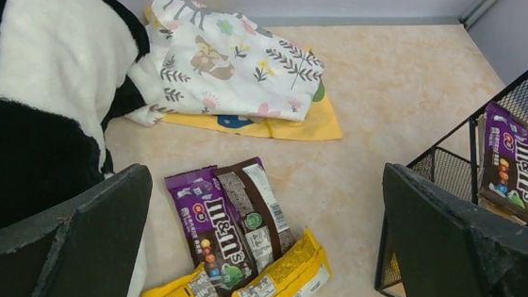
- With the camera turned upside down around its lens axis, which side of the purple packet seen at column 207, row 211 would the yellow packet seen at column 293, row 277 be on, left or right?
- left
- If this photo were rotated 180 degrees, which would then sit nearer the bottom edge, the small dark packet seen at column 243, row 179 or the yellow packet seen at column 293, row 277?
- the small dark packet
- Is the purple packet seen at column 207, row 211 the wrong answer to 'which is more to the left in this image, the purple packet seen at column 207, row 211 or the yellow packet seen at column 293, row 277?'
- no
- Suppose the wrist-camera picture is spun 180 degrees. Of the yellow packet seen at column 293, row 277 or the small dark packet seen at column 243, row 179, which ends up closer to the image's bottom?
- the small dark packet
